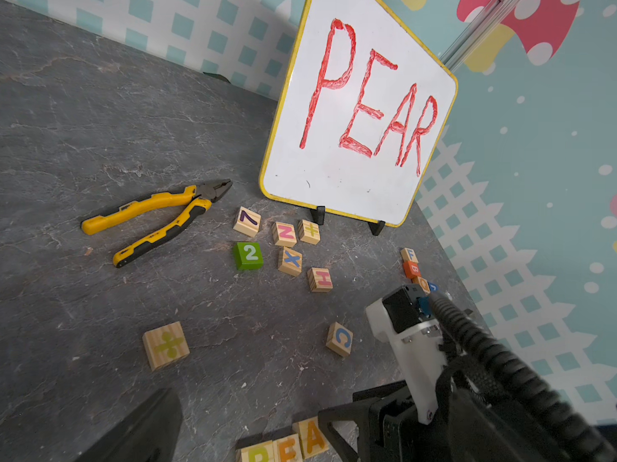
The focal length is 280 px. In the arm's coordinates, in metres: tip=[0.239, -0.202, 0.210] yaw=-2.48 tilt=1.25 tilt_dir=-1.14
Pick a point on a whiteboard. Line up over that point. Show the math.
Whiteboard: pixel (359, 110)
Spot straight below the gripper: (170, 461)
Error right in the picture ≈ 0.115 m
Error up in the picture ≈ 0.403 m
Picture right, in the arm's axes = (cos(yaw), sin(yaw)) = (cos(-2.48), sin(-2.48)) = (-0.789, -0.614)
Picture up, in the arm's axes = (-sin(yaw), cos(yaw)) = (0.614, -0.789)
Move = error right × picture right + error up × picture up = 0.115 × (-0.789, -0.614) + 0.403 × (0.614, -0.789) = (0.157, -0.389) m
New position = tip + move = (0.239, -0.202) + (0.157, -0.389) = (0.396, -0.591) m
Distance to move = √(0.157² + (-0.389)²) = 0.419 m
Already lined up (within 0.02 m)? 0.419 ≥ 0.02, so no
